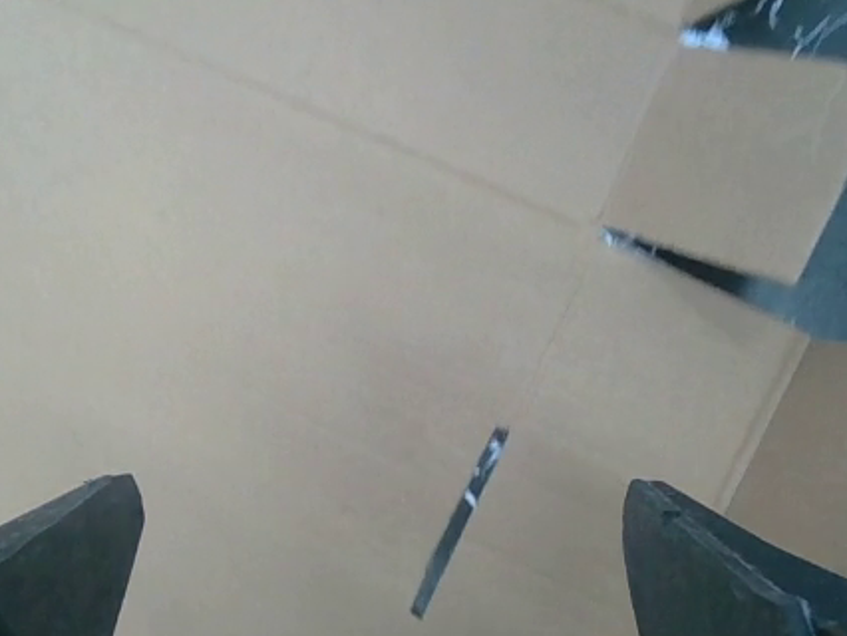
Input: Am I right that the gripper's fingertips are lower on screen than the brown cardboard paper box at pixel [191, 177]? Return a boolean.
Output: True
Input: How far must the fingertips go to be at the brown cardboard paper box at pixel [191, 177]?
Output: ~149 millimetres
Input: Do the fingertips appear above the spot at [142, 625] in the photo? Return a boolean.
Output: True
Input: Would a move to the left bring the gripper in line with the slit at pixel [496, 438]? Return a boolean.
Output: False
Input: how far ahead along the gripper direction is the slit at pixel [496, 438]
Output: ~67 millimetres
